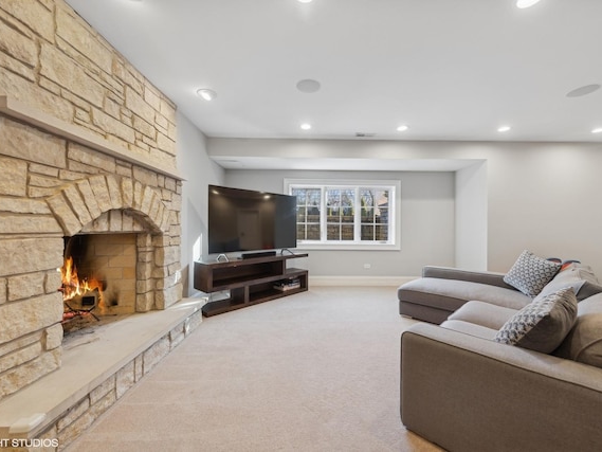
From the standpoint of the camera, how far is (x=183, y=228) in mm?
2944

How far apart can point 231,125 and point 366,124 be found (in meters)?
1.77

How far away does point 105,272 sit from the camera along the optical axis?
2307 mm

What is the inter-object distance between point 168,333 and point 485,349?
7.42 ft

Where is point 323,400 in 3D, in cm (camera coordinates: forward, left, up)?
(154, -14, -110)

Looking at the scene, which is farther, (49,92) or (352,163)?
(352,163)

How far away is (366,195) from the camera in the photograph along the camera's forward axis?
182 inches

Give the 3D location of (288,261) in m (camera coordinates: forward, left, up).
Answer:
(4.63, 0.22, -0.68)

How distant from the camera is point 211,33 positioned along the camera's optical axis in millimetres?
1718

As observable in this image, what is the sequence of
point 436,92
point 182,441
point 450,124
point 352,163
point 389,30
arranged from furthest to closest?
1. point 352,163
2. point 450,124
3. point 436,92
4. point 389,30
5. point 182,441

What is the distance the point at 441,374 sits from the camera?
1143 millimetres

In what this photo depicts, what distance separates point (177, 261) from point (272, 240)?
4.87ft

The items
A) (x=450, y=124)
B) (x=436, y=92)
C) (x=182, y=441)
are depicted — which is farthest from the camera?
(x=450, y=124)

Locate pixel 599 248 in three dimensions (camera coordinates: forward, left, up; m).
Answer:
(3.46, -4.42, -0.33)

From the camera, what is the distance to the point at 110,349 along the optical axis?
167cm

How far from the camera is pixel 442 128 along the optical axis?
10.5 feet

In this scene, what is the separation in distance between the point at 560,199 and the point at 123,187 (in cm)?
541

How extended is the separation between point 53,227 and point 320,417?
1.84m

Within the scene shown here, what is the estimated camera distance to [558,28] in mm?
1544

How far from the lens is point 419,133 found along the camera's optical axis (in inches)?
134

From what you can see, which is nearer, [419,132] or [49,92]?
[49,92]

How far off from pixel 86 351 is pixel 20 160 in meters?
1.19
